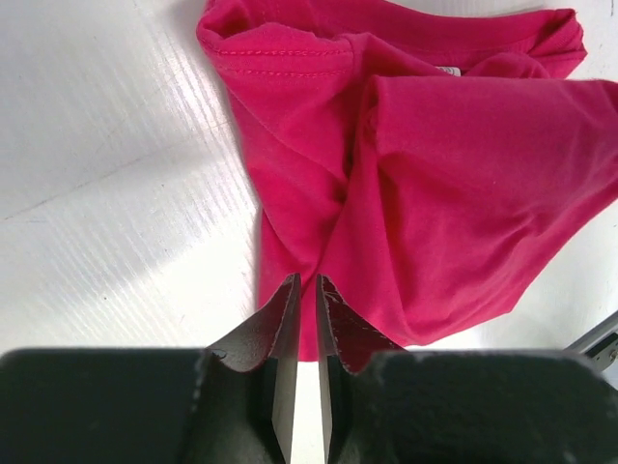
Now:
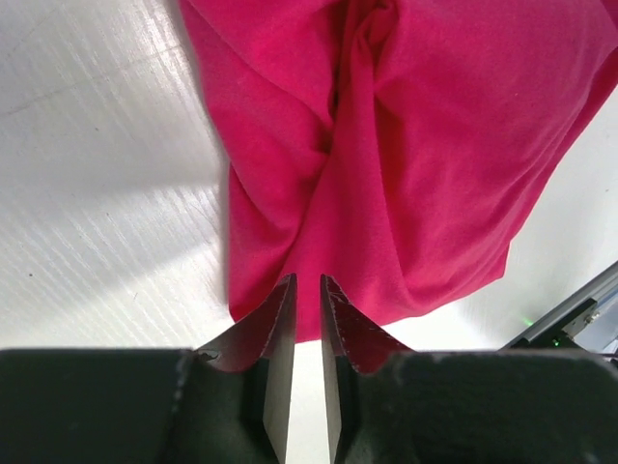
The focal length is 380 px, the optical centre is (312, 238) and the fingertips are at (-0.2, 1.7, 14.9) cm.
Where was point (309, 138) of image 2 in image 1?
[326, 191]
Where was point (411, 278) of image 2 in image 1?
[411, 312]
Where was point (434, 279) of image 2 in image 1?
[433, 315]
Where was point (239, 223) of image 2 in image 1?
[269, 257]
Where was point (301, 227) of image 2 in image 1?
[319, 262]
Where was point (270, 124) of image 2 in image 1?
[295, 180]
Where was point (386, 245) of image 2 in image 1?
[388, 281]
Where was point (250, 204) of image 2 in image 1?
[278, 242]
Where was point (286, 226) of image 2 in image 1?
[307, 261]
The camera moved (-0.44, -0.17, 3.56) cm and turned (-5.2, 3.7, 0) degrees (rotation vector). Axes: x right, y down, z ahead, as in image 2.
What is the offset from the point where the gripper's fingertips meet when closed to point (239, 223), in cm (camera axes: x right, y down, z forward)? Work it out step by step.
Same point in image 1: (269, 257)
Lens distortion: small
Corrected for the turn = (269, 257) rotated by (5.2, -3.7, 0) degrees = (244, 222)
Disparity in x = 244 - 239 = 5 px, too small to triangulate
Depth ≈ 17.7 cm
Right of the camera = (x - centre x) × depth / focal length = (239 - 312) × 17.7 / 380 = -3.4 cm
Down from the camera = (y - centre y) × depth / focal length = (223 - 238) × 17.7 / 380 = -0.7 cm
Offset = (right, down, depth) - fingertips = (-3.4, -0.7, 17.7) - (-0.2, 1.7, 14.9) = (-3.2, -2.4, 2.8) cm
Is that point where the fingertips would close? no
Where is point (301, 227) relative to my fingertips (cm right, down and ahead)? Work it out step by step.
Same point in image 1: (319, 262)
Lens distortion: small
Corrected for the turn = (319, 262) rotated by (5.2, -3.7, 0) degrees = (294, 227)
Disparity in x = 294 - 301 = -7 px, too small to triangulate
Depth ≈ 17.6 cm
Right of the camera = (x - centre x) × depth / focal length = (301 - 312) × 17.6 / 380 = -0.5 cm
Down from the camera = (y - centre y) × depth / focal length = (227 - 238) × 17.6 / 380 = -0.5 cm
Offset = (right, down, depth) - fingertips = (-0.5, -0.5, 17.6) - (-0.2, 1.7, 14.9) = (-0.3, -2.2, 2.7) cm
Is that point where the fingertips would close? no
